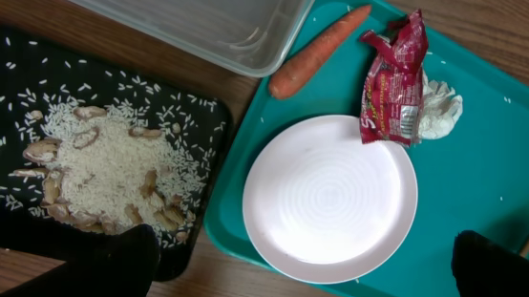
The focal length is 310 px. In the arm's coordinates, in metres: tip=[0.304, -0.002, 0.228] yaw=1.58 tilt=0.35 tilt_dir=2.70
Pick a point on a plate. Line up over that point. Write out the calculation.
Plate: at (331, 188)
Spot straight below the gripper: (270, 132)
Offset right in the image ≈ 0.064 m
Offset up in the image ≈ -0.061 m
Image right, in the arm's axes = (cos(yaw), sin(yaw)) = (cos(1.58), sin(1.58)) = (-0.009, 1.000)
Image up, in the arm's axes = (-sin(yaw), cos(yaw)) = (-1.000, -0.009)
Move = offset right × image right + offset up × image up = 0.064 × (-0.009, 1.000) + (-0.061) × (-1.000, -0.009) = (0.060, 0.065) m
New position = tip + move = (0.304, -0.002) + (0.060, 0.065) = (0.364, 0.063) m
Distance to move = √(0.060² + 0.065²) = 0.088 m
Lined up already (within 0.02 m)? 0.088 ≥ 0.02, so no
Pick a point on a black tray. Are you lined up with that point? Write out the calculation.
Black tray: at (32, 235)
Spot straight below the gripper: (270, 132)
Offset right in the image ≈ -0.230 m
Offset up in the image ≈ -0.095 m
Image right, in the arm's axes = (cos(yaw), sin(yaw)) = (cos(1.58), sin(1.58)) = (-0.009, 1.000)
Image up, in the arm's axes = (-sin(yaw), cos(yaw)) = (-1.000, -0.009)
Move = offset right × image right + offset up × image up = -0.230 × (-0.009, 1.000) + (-0.095) × (-1.000, -0.009) = (0.097, -0.229) m
New position = tip + move = (0.304, -0.002) + (0.097, -0.229) = (0.401, -0.231) m
Distance to move = √(0.097² + (-0.229)²) = 0.249 m
Lined up (within 0.02 m)? 0.249 ≥ 0.02, so no
